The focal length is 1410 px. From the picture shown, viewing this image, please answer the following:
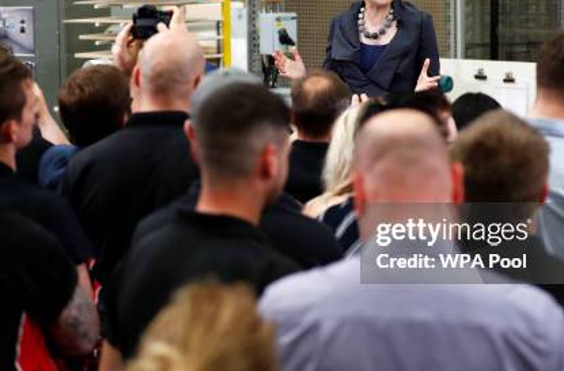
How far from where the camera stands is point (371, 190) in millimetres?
2252

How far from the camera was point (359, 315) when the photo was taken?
2122 mm

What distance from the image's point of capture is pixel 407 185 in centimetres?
222

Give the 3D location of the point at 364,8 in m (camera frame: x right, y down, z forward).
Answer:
(0.36, -0.77, 6.12)

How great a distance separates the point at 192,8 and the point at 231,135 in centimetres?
710

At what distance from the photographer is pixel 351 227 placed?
347 centimetres

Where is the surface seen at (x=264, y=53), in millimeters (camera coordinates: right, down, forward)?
(-83, -621, 6628)

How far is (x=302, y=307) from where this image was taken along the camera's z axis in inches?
84.3

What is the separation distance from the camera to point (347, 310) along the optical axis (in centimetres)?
213

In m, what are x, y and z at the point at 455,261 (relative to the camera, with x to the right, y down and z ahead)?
(0.29, 0.13, 2.33)

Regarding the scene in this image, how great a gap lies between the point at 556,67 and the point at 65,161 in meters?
1.57

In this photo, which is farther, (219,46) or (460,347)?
(219,46)

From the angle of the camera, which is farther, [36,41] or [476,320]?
[36,41]

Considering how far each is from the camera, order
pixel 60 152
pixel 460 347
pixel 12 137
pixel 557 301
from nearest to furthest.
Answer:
1. pixel 460 347
2. pixel 557 301
3. pixel 12 137
4. pixel 60 152

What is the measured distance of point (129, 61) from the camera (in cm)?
508

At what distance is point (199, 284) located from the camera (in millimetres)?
1804

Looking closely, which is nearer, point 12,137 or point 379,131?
point 379,131

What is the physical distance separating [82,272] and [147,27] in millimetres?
2191

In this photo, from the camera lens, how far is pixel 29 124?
3.53m

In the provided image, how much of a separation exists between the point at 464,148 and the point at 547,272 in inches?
11.1

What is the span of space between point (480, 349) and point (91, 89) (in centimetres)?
242

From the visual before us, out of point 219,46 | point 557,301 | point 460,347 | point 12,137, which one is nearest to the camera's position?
point 460,347

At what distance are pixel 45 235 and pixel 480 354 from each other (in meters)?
1.14
